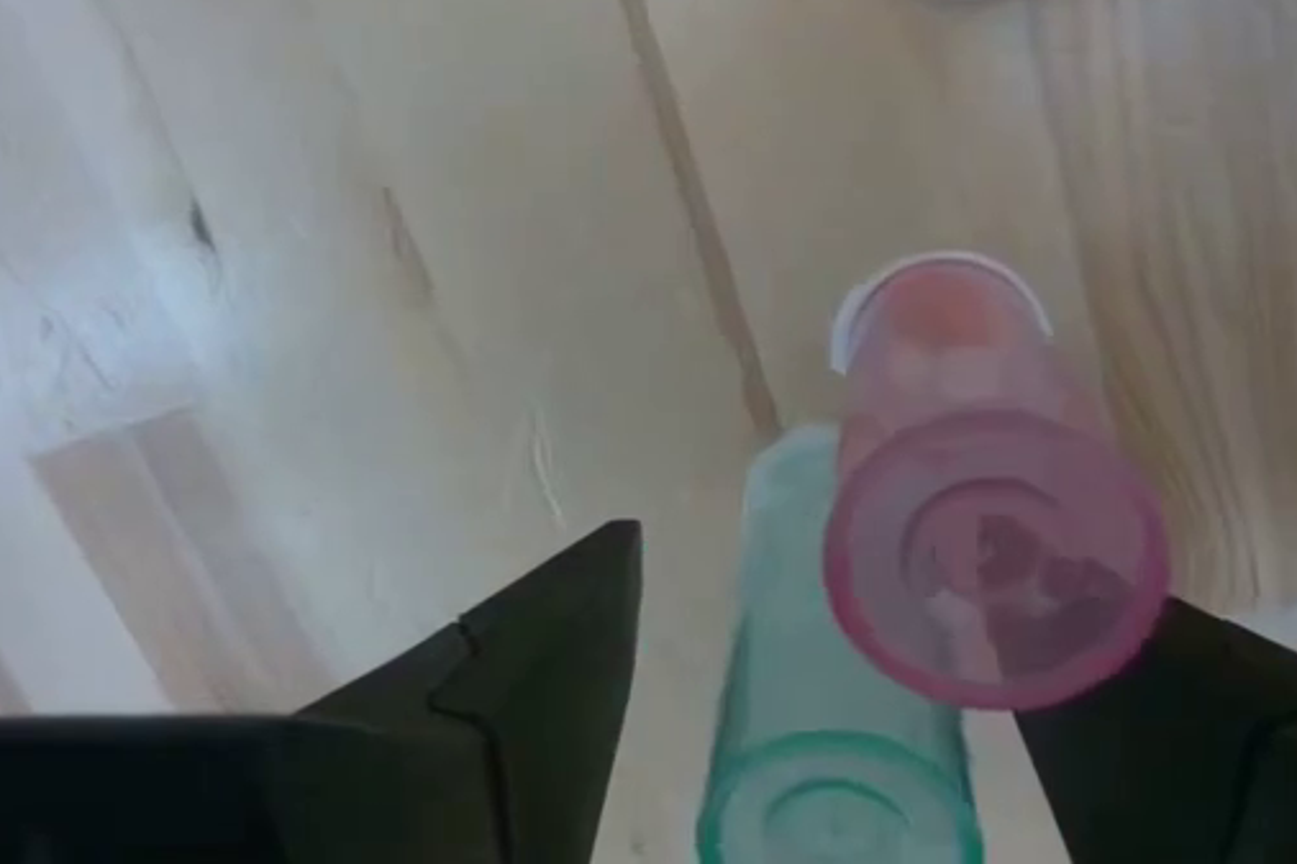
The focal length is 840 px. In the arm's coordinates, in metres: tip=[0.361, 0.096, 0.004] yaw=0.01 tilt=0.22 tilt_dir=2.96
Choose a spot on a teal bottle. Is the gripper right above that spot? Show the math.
Teal bottle: at (834, 714)
Spot straight below the gripper: (815, 549)
Offset right in the image ≈ 0.006 m
Offset up in the image ≈ 0.008 m (as if seen from straight overhead; perspective puts the point's pixel below the landing spot)
Image right, in the arm's axes = (cos(yaw), sin(yaw)) = (cos(0.01), sin(0.01)) = (1.000, 0.010)
Image up, in the arm's axes = (-sin(yaw), cos(yaw)) = (-0.010, 1.000)
Move = offset right × image right + offset up × image up = 0.006 × (1.000, 0.010) + 0.008 × (-0.010, 1.000) = (0.006, 0.008) m
Goal = tip + move = (0.361, 0.096) + (0.006, 0.008) = (0.367, 0.104) m
Distance to move = √(0.006² + 0.008²) = 0.010 m
Lined up (within 0.02 m)? 0.010 < 0.02, so yes
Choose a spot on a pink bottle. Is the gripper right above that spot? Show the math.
Pink bottle: at (988, 519)
Spot straight below the gripper: (815, 549)
Offset right in the image ≈ 0.016 m
Offset up in the image ≈ 0.028 m
Image right, in the arm's axes = (cos(yaw), sin(yaw)) = (cos(0.01), sin(0.01)) = (1.000, 0.010)
Image up, in the arm's axes = (-sin(yaw), cos(yaw)) = (-0.010, 1.000)
Move = offset right × image right + offset up × image up = 0.016 × (1.000, 0.010) + 0.028 × (-0.010, 1.000) = (0.016, 0.028) m
Goal = tip + move = (0.361, 0.096) + (0.016, 0.028) = (0.377, 0.124) m
Distance to move = √(0.016² + 0.028²) = 0.032 m
Lined up (within 0.02 m)? 0.032 ≥ 0.02, so no
